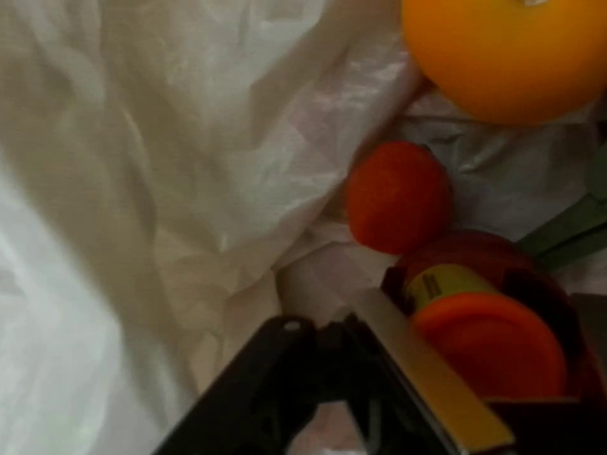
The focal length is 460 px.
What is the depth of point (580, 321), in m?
0.134
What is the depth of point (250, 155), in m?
0.206
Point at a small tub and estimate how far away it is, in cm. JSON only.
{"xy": [490, 344], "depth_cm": 10.8}
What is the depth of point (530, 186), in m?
0.203
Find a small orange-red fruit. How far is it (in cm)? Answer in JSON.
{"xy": [398, 196], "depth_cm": 18.8}
